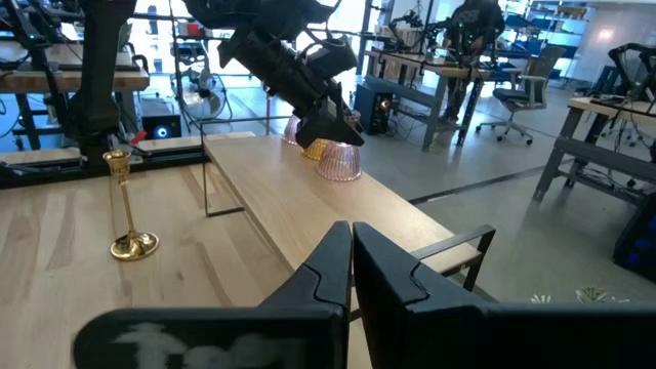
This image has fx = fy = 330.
| closest to lens, the spot at pixel (486,172) or the spot at pixel (299,127) | The spot at pixel (299,127). |
| measured depth of the spot at pixel (392,289) | 0.2ft. |
| nearer the camera, the spot at pixel (87,178) or the spot at pixel (638,76) | The spot at pixel (87,178). |
| depth at the spot at pixel (182,75) | 11.7ft. |
| the spot at pixel (375,91) distance from lens | 11.5ft. |
